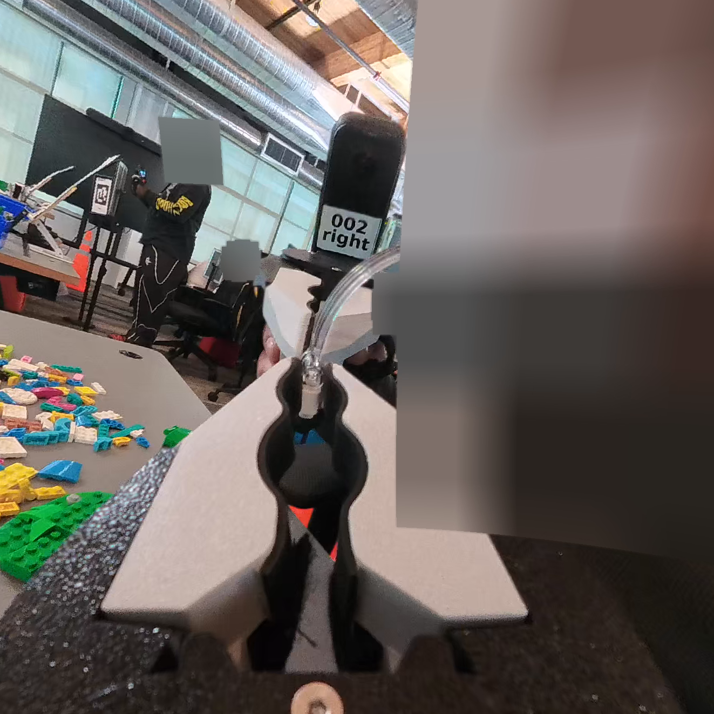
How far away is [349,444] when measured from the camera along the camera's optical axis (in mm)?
99

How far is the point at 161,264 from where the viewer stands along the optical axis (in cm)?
281.0

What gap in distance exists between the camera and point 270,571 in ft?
0.213

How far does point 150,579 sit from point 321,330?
10.6 centimetres

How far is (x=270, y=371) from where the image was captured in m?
0.121

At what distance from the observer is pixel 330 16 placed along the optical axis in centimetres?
460.7

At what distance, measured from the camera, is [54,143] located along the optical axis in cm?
470.1

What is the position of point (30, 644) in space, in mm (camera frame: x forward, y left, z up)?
(50, 45, -39)

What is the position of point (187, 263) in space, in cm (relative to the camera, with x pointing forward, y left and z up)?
(291.0, 117.0, 60.6)

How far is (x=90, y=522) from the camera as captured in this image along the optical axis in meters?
0.070

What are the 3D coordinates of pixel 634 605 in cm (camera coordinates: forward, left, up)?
(21.0, -13.1, -12.1)

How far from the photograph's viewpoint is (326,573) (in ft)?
0.955

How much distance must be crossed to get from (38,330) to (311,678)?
67.4 cm

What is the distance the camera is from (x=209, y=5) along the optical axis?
163.13 inches
